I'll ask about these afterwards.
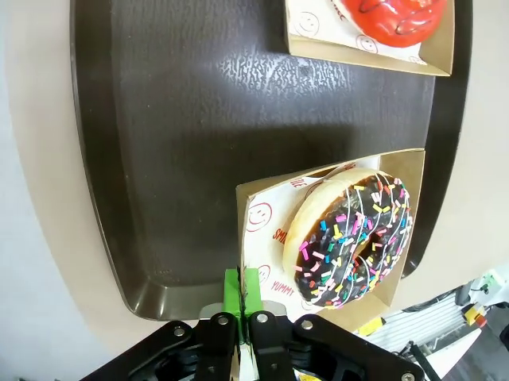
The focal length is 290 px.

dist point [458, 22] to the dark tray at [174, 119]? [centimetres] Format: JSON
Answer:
{"result_cm": 24.2}
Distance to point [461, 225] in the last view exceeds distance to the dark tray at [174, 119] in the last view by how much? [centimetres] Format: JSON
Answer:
{"result_cm": 11.9}
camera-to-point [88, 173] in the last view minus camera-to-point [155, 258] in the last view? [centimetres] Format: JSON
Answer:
{"result_cm": -6.9}
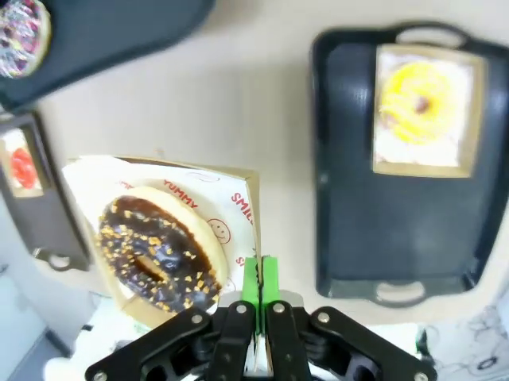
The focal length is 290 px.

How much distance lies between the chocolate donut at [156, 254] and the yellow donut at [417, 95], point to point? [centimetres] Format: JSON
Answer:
{"result_cm": 28.5}
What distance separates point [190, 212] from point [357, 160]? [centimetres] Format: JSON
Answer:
{"result_cm": 27.3}
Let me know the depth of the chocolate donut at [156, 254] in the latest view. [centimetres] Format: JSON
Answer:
{"result_cm": 14.1}
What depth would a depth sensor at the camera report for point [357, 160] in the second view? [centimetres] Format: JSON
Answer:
{"result_cm": 34.6}
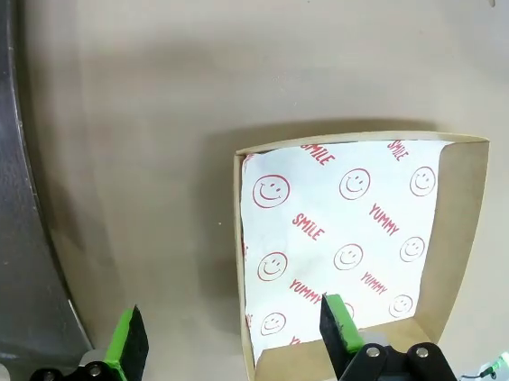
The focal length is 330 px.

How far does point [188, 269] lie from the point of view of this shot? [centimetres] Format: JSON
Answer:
{"result_cm": 16.7}
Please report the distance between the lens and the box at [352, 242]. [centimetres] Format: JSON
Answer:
{"result_cm": 17.6}
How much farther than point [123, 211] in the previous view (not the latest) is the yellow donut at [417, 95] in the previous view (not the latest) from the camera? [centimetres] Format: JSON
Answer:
{"result_cm": 11.7}
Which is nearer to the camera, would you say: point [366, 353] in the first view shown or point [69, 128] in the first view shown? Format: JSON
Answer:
{"result": "point [366, 353] in the first view shown"}
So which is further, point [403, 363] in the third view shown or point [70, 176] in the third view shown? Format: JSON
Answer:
{"result": "point [70, 176] in the third view shown"}
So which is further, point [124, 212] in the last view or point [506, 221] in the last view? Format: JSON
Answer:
{"result": "point [506, 221] in the last view"}
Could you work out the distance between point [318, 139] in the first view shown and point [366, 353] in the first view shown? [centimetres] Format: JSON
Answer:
{"result_cm": 15.8}
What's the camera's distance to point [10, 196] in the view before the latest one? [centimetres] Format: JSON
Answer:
{"result_cm": 54.4}
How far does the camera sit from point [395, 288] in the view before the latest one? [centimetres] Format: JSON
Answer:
{"result_cm": 42.2}
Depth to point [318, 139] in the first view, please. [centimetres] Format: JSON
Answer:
{"result_cm": 20.4}
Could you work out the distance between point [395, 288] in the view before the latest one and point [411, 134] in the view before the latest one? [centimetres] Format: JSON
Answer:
{"result_cm": 26.9}
